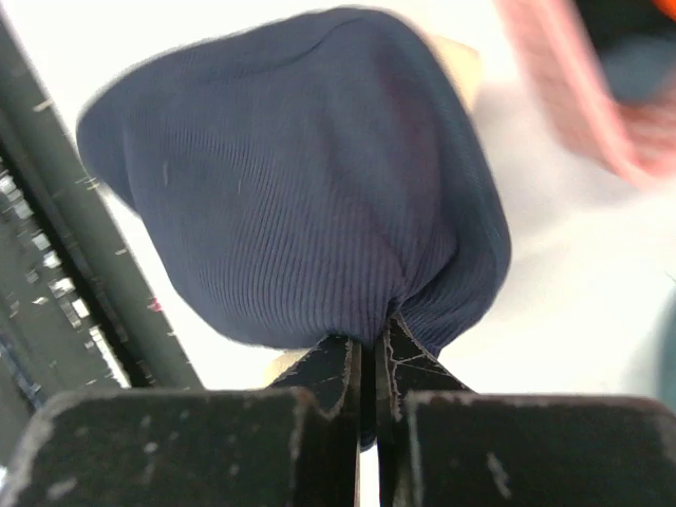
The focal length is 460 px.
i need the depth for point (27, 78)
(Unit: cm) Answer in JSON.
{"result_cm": 26.8}
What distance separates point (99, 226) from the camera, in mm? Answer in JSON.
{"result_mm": 292}
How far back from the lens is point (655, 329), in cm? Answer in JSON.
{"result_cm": 27.8}
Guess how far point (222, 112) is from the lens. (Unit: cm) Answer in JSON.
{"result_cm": 16.5}
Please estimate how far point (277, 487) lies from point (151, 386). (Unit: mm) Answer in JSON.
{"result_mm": 325}
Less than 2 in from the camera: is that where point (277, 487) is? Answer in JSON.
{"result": true}
